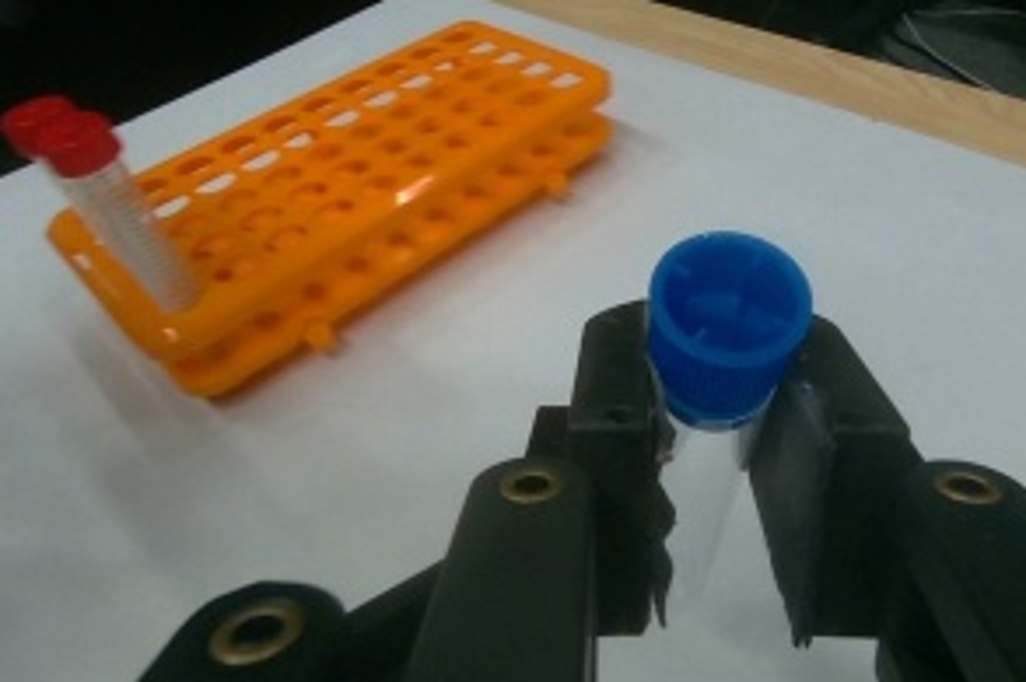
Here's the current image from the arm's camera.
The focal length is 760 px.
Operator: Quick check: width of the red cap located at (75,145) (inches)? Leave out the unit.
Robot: 0.8
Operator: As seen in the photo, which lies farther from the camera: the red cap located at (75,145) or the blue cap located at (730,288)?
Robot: red cap
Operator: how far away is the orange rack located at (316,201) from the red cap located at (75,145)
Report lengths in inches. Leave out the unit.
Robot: 4.0
